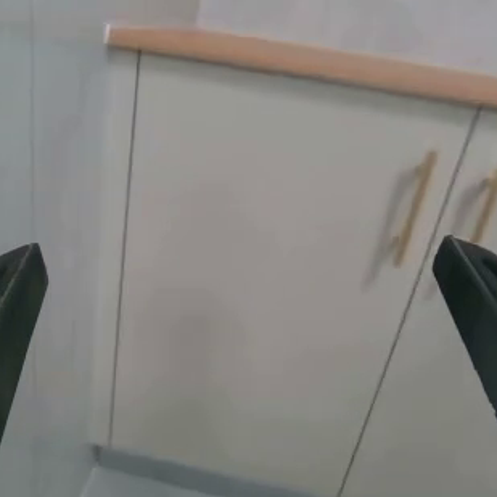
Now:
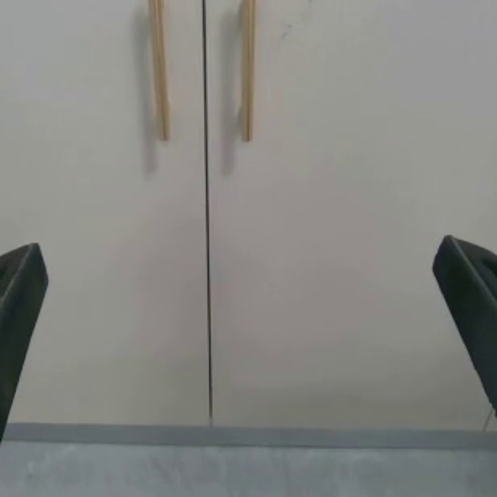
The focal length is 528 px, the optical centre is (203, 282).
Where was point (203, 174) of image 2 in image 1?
[409, 293]
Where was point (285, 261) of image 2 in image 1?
[451, 371]
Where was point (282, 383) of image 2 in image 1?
[411, 472]
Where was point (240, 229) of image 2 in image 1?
[423, 339]
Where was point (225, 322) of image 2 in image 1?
[383, 411]
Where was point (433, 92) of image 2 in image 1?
out of view
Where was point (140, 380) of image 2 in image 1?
[291, 446]
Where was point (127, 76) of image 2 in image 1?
[379, 213]
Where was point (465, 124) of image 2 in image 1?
out of view
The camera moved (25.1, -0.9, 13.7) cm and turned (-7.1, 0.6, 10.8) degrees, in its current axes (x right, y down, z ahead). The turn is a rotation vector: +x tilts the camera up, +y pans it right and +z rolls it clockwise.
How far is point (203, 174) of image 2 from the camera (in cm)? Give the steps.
In image 1: (409, 293)
Lens distortion: small
With the camera's turn undone = (409, 293) rotated by (7.1, -0.6, -10.8) degrees = (397, 189)
Parallax in x = 397 - 203 = 194 px
Pixels from centre = 397 - 203 = 194 px
Depth = (focal length × move right - pixels from centre × move ahead) / parallax = (528 × 25.1 - 194 × 13.7) / 194 = (13252.8 - 2657.8) / 194 = 10595 / 194 = 54.6 cm
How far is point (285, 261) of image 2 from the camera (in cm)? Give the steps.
In image 1: (451, 371)
Lens distortion: small
With the camera's turn undone = (451, 371) rotated by (7.1, -0.6, -10.8) degrees = (448, 258)
Parallax in x = 448 - 285 = 163 px
Pixels from centre = 448 - 203 = 245 px
Depth = (focal length × move right - pixels from centre × move ahead) / parallax = (528 × 25.1 - 245 × 13.7) / 163 = (13252.8 - 3356.5) / 163 = 9896.3 / 163 = 60.7 cm
